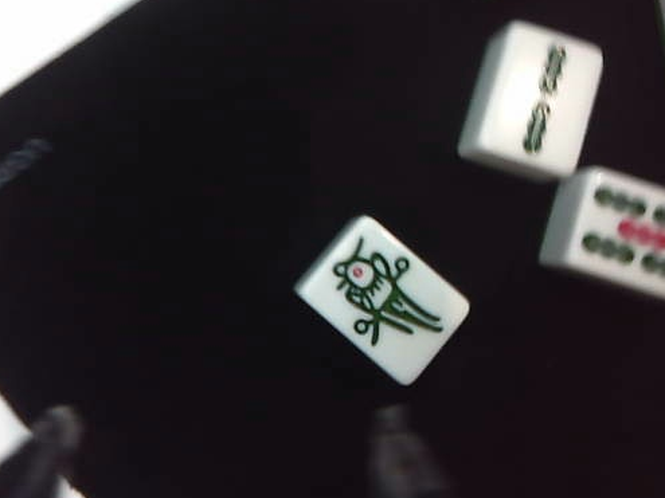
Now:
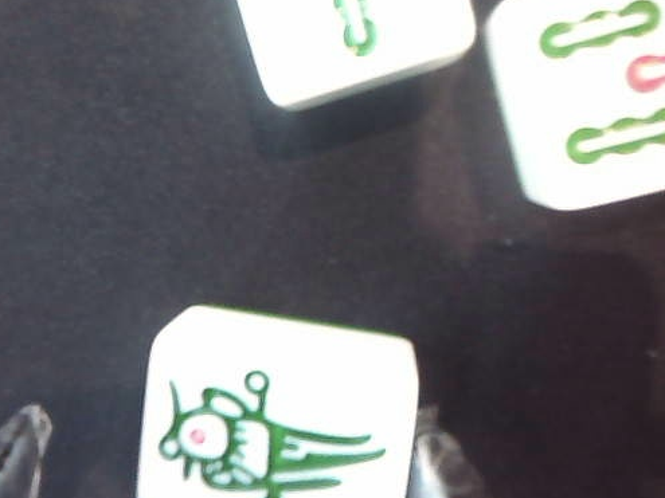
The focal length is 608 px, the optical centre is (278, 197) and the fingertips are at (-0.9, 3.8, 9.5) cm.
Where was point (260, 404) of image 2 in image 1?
[397, 275]
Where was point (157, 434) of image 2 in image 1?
[339, 259]
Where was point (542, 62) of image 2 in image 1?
[592, 200]
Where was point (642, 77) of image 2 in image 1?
[625, 230]
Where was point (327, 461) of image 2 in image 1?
[412, 319]
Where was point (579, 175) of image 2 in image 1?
[583, 254]
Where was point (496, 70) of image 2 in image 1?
[563, 197]
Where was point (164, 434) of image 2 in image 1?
[342, 261]
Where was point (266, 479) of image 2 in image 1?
[378, 311]
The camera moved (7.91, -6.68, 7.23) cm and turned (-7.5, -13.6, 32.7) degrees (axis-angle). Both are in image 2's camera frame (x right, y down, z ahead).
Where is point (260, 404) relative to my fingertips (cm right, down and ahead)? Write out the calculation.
In image 1: (397, 275)
Lens distortion: small
Corrected for the turn = (397, 275) rotated by (7.5, 13.6, -32.7) degrees = (552, 77)
Shift in y = 77 - 404 = -327 px
Pixels from centre = 77 - 197 = -120 px
Depth = (focal length * move down - pixels from centre * move ahead) / shift = (608 * (-6.68) - (-120) * 7.23) / (-327) = (-4061.44 - (-867.6)) / (-327) = -3193.84 / (-327) = 9.8 cm
Right of the camera = (x - centre x) * depth / focal length = (260 - 278) * 9.8 / 608 = -0.3 cm
Down from the camera = (y - centre y) * depth / focal length = (404 - 197) * 9.8 / 608 = 3.3 cm
From the fingertips = (right, down, depth) - fingertips = (-0.3, 3.3, 9.8) - (-0.9, 3.8, 9.5) = (0.6, -0.5, 0.3) cm
Is that point where the fingertips would close? yes
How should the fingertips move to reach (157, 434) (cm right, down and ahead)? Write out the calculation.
In image 1: (339, 259)
Lens distortion: small
Corrected for the turn = (339, 259) rotated by (7.5, 13.6, -32.7) degrees = (486, 97)
Shift in y = 97 - 434 = -337 px
Pixels from centre = 97 - 197 = -100 px
Depth = (focal length * move down - pixels from centre * move ahead) / shift = (608 * (-6.68) - (-100) * 7.23) / (-337) = (-4061.44 - (-723)) / (-337) = -3338.44 / (-337) = 9.9 cm
Right of the camera = (x - centre x) * depth / focal length = (157 - 278) * 9.9 / 608 = -2.0 cm
Down from the camera = (y - centre y) * depth / focal length = (434 - 197) * 9.9 / 608 = 3.9 cm
From the fingertips = (right, down, depth) - fingertips = (-2.0, 3.9, 9.9) - (-0.9, 3.8, 9.5) = (-1.1, 0.1, 0.4) cm
Is that point where the fingertips would close? yes
